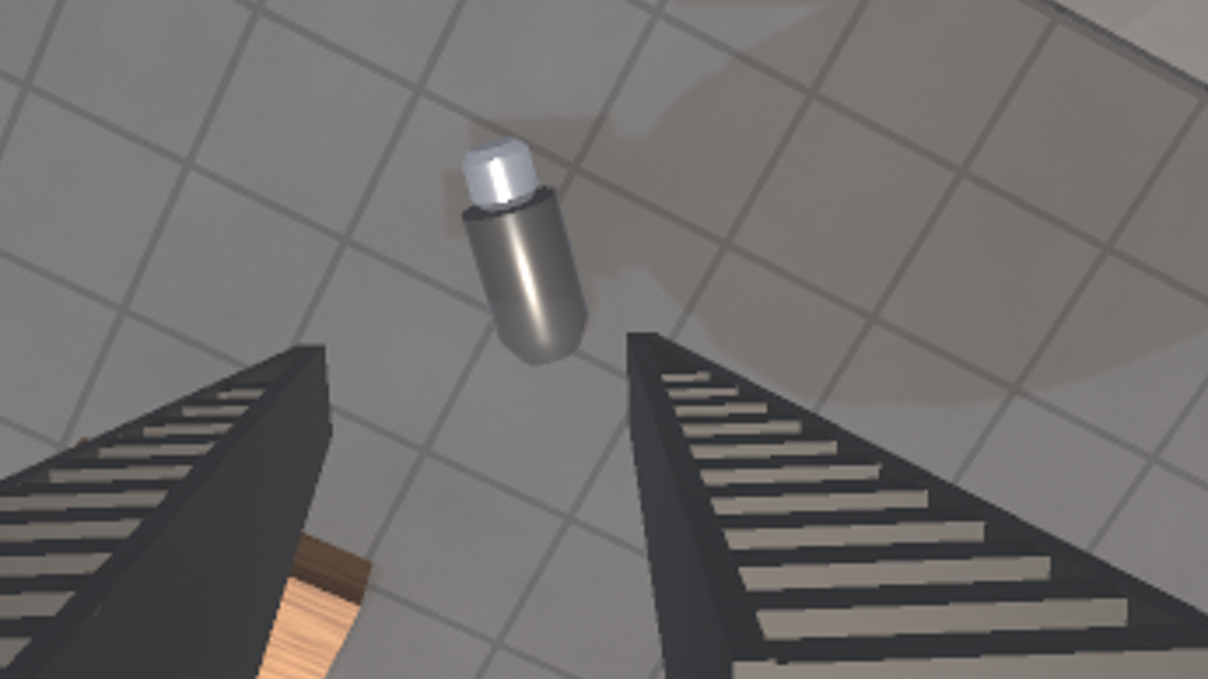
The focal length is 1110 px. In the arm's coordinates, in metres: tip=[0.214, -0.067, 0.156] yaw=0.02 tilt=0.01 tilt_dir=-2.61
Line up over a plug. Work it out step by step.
Plug: pixel (523, 253)
Going straight down, the gripper lands at: (510, 186)
Offset right in the picture ≈ 0.003 m
Offset up in the picture ≈ -0.015 m
Picture right, in the arm's axes = (cos(yaw), sin(yaw)) = (cos(0.02), sin(0.02)) = (1.000, 0.020)
Picture up, in the arm's axes = (-sin(yaw), cos(yaw)) = (-0.020, 1.000)
Move = offset right · picture right + offset up · picture up = 0.003 · (1.000, 0.020) + (-0.015) · (-0.020, 1.000) = (0.003, -0.015) m
Goal = tip + move = (0.214, -0.067) + (0.003, -0.015) = (0.217, -0.082) m
Length of the move = √(0.003² + (-0.015)²) = 0.015 m
Already lined up (within 0.02 m)? 0.015 < 0.02, so yes
